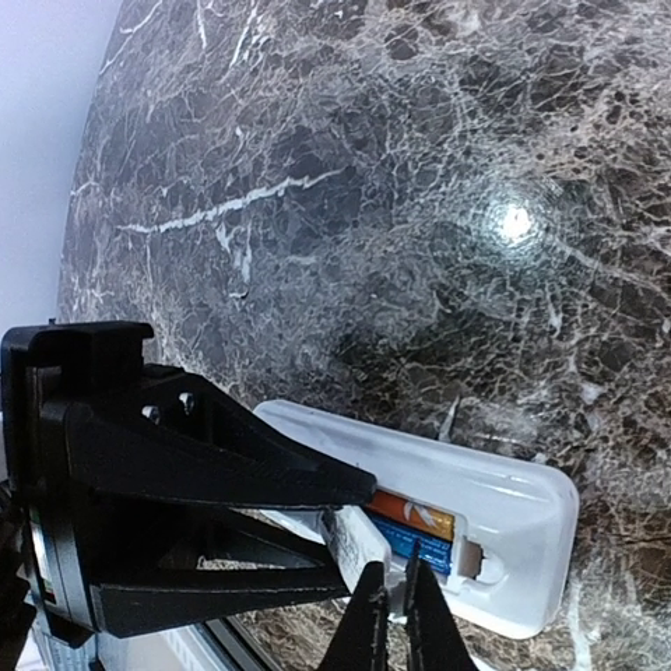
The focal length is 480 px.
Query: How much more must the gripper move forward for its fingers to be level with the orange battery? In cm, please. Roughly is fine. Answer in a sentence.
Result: To be level with the orange battery, the gripper must still advance 3 centimeters.
